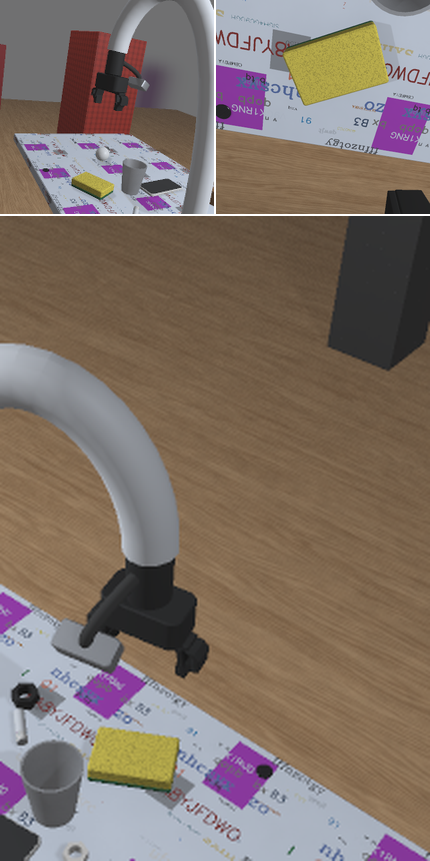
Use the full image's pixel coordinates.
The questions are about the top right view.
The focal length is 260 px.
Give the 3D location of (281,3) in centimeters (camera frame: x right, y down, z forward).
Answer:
(-4.5, -11.1, 28.3)

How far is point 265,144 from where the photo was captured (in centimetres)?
126.7

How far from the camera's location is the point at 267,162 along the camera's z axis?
4.328ft

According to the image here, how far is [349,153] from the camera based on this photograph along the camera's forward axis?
1.269 meters

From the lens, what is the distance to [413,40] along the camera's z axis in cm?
29.2

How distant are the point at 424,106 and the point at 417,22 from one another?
109mm

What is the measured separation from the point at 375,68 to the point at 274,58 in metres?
0.119

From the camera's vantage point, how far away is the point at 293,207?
1464 millimetres

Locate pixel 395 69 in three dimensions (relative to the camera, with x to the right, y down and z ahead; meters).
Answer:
(0.089, -0.046, 0.309)

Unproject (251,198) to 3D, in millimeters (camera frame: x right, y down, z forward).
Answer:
(-395, 503, 1444)

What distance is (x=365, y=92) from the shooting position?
326 millimetres

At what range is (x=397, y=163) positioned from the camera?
1284mm

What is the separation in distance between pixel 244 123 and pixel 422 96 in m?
0.238

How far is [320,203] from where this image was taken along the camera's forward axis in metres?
1.442

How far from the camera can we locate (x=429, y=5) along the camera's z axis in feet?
0.641
